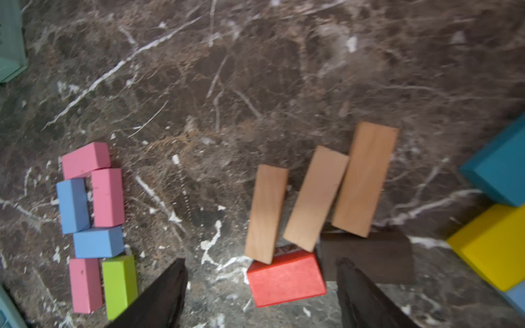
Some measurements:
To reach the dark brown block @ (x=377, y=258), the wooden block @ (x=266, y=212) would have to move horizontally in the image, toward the right.
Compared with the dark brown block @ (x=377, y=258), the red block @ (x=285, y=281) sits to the left in the photo.
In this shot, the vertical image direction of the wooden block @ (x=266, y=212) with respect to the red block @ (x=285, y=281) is up.
